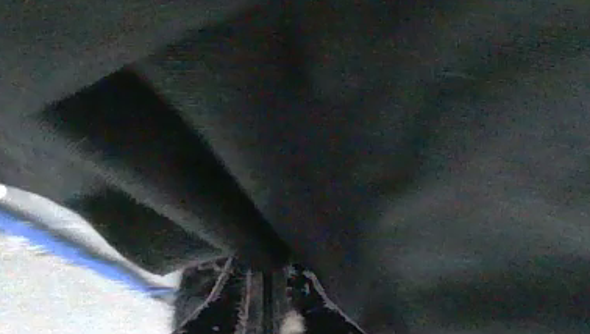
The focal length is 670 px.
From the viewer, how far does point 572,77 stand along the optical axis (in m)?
0.119

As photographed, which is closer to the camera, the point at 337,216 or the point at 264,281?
the point at 264,281

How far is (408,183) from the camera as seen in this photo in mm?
135

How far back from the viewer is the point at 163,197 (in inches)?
5.01

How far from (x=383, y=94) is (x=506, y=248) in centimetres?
5.0

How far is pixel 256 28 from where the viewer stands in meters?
0.112

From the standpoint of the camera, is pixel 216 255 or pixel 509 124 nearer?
pixel 509 124

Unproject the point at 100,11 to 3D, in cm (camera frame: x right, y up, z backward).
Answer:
(-3.0, 2.4, -10.1)

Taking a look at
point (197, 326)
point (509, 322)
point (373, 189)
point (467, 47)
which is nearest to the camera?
point (197, 326)

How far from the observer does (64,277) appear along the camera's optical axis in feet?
0.540

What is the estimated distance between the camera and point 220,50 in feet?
0.371

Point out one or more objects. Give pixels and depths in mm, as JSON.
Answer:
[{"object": "dark fabric", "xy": [542, 117], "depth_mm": 124}]

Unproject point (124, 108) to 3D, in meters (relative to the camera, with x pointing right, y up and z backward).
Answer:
(-0.031, 0.011, -0.122)

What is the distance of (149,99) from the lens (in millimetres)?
124

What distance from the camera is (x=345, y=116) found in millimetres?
125

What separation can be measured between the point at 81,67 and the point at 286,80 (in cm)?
3.5

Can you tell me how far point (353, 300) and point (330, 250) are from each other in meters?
0.019

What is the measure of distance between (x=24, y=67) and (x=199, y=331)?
50 millimetres
